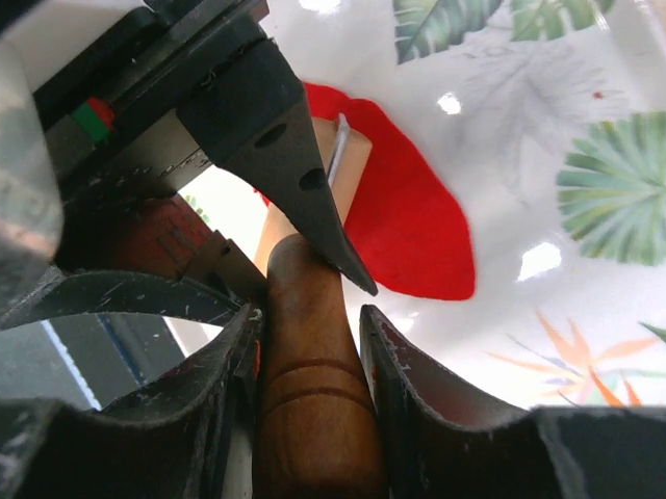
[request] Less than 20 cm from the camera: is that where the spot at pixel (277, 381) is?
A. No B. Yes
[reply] B. Yes
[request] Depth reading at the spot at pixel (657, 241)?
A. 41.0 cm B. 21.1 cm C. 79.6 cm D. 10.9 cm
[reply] B. 21.1 cm
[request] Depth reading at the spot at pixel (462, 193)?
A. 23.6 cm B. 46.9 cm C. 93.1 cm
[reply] A. 23.6 cm
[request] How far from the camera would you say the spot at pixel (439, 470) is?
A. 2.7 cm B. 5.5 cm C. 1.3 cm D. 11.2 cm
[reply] B. 5.5 cm
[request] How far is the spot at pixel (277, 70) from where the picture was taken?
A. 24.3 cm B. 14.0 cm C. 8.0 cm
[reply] C. 8.0 cm
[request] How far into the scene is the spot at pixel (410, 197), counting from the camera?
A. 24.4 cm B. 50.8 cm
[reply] A. 24.4 cm
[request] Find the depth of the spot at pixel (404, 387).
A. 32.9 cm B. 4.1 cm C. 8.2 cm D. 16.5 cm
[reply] C. 8.2 cm
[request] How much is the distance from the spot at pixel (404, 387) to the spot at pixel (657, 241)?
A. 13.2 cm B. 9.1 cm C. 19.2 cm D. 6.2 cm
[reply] C. 19.2 cm
